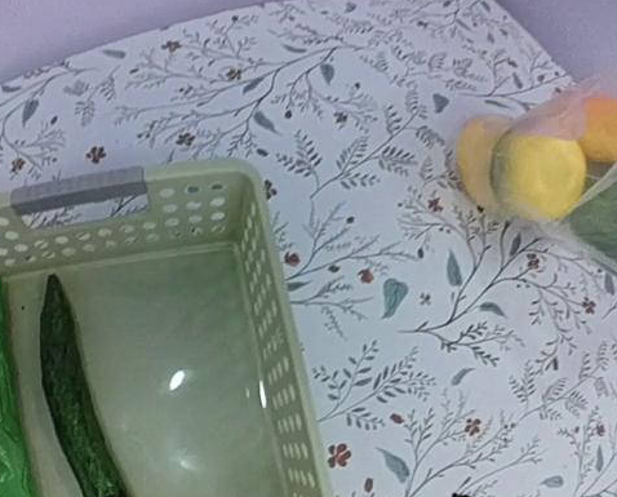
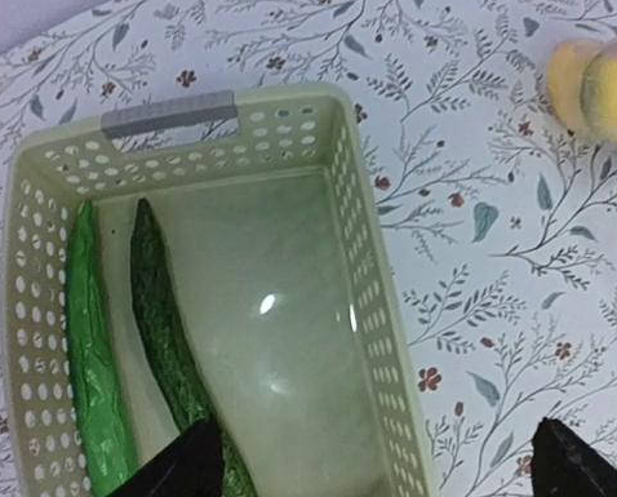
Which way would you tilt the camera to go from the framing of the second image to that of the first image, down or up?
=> Up.
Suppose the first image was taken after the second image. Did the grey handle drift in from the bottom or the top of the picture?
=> The top.
